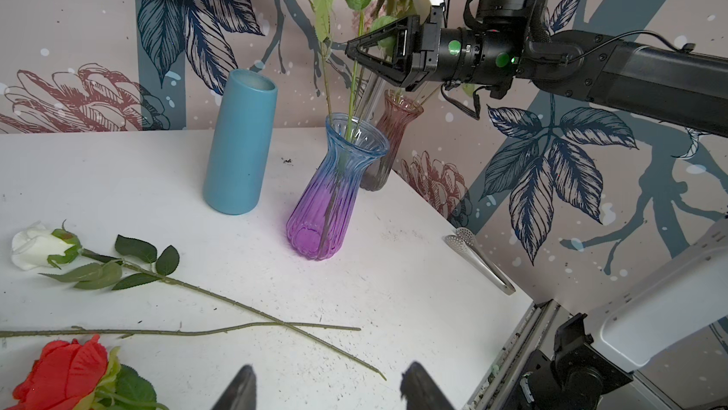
Prompt: If the plain blue vase at 237,160 and the green stem at 102,393 swapped places, on which side of the green stem at 102,393 would the plain blue vase at 237,160 then be in the image, right or left?
Response: Left.

Prompt: Which of the green stem at 102,393 or the plain blue vase at 237,160 would come nearer the other if slid leftward in the camera's view?
Response: The plain blue vase.

Prompt: Suppose the image is mirrored across its horizontal midline. Is the red rose at 70,368 then right or left of centre?
Response: Left.

Prompt: If a sonar at the camera pinged, whose echo would come back last, the plain blue vase at 237,160 or the green stem at 102,393?
Response: The plain blue vase.

Prompt: If a second camera were placed far out along the first camera's view direction, facing back at it, which object would it see as more distant, the plain blue vase at 237,160 or the green stem at 102,393?
Response: The green stem.

Prompt: Which vertical line of a 3x3 composition grid lies farther from the red rose at 70,368: left or right?
Response: Right.

